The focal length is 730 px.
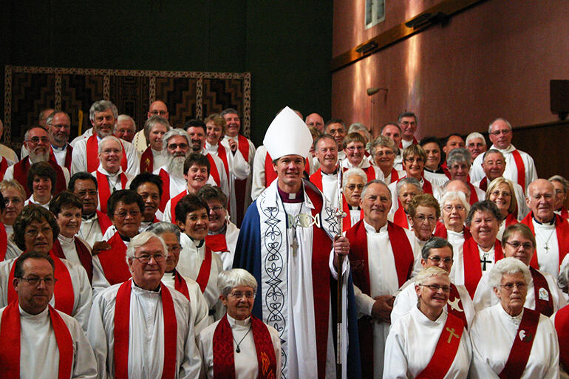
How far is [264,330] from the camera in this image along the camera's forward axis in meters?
4.39

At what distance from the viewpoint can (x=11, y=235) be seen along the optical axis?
181 inches

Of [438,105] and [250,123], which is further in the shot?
[250,123]

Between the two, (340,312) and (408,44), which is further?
(408,44)

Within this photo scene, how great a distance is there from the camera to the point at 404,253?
514cm

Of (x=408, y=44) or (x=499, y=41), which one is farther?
(x=408, y=44)

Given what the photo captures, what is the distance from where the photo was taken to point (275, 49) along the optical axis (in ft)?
46.5

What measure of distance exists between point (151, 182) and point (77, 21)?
8825mm

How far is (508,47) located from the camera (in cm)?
905

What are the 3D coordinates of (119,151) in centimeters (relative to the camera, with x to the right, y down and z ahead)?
(-145, -34, 641)

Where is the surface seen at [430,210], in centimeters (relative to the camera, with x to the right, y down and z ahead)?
(106, 15, 530)

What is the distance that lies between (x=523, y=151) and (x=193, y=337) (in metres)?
5.78

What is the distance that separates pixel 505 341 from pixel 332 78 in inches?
415

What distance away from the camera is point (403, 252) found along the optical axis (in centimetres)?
515

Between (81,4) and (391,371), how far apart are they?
10934mm

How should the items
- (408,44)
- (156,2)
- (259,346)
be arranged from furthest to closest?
(156,2) → (408,44) → (259,346)

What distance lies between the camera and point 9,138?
12875 mm

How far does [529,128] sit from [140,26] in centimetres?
779

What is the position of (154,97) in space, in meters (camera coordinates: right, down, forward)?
(-2.41, -1.70, 13.59)

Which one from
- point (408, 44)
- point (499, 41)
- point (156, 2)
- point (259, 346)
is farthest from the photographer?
point (156, 2)

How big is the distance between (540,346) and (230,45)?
10.7 meters

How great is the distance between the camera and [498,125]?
7812mm

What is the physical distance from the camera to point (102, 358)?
412cm
